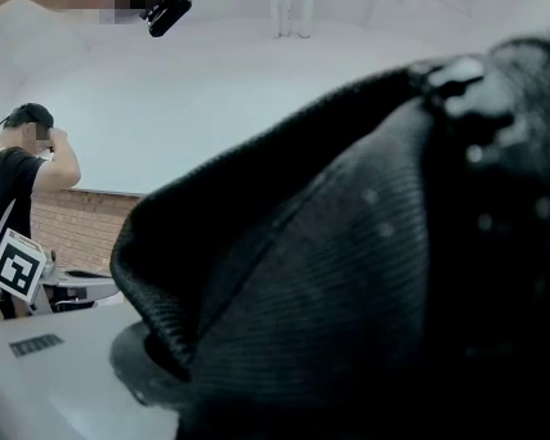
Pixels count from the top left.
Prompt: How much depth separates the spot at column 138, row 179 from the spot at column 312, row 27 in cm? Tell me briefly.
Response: 15.6 centimeters behind.

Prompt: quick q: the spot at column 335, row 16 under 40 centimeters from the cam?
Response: nope

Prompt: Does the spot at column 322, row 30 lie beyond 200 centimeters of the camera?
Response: nope

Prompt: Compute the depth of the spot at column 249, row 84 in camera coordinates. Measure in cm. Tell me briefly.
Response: Roughly 105.4 centimeters.

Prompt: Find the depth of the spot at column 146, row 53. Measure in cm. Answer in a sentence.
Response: Its depth is about 105.4 centimeters.

